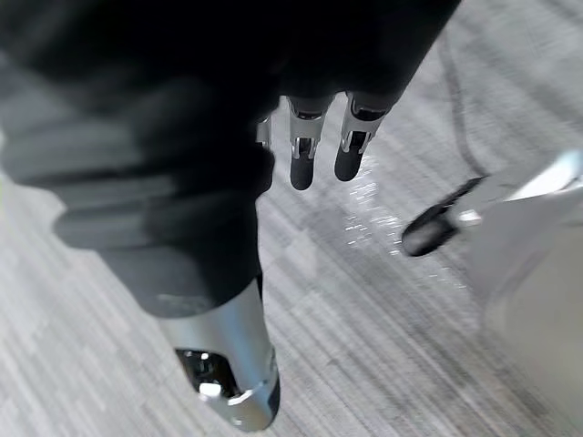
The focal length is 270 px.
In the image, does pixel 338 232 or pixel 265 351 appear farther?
pixel 338 232

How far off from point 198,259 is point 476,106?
65.6 centimetres

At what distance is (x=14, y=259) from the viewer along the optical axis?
106.3 centimetres

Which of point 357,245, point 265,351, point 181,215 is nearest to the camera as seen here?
point 181,215

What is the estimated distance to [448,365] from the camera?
1.811 ft

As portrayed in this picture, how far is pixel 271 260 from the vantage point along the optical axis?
65.1cm

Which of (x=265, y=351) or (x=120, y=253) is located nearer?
(x=120, y=253)

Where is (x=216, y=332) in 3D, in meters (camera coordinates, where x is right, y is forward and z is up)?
(-0.020, 0.083, -0.031)

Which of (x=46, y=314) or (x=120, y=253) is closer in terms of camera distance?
(x=120, y=253)

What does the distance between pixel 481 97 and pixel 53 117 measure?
681mm

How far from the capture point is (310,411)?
645mm

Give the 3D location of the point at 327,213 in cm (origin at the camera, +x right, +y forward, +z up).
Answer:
(10.0, 62.2, 3.5)

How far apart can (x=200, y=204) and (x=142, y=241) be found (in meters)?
0.016

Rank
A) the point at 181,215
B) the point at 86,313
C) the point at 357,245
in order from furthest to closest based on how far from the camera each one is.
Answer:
the point at 86,313 → the point at 357,245 → the point at 181,215

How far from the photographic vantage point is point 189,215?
61mm

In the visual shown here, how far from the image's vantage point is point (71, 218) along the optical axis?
6.1 centimetres

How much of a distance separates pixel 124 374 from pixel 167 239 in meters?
1.048

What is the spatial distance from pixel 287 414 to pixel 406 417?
27.2 centimetres

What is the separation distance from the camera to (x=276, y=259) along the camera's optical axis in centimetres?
64.6

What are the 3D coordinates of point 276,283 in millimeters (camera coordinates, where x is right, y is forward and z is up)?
(-16, 648, -129)

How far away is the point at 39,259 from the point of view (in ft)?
3.203

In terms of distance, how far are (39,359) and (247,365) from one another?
150.3 cm

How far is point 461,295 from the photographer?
1.780 ft
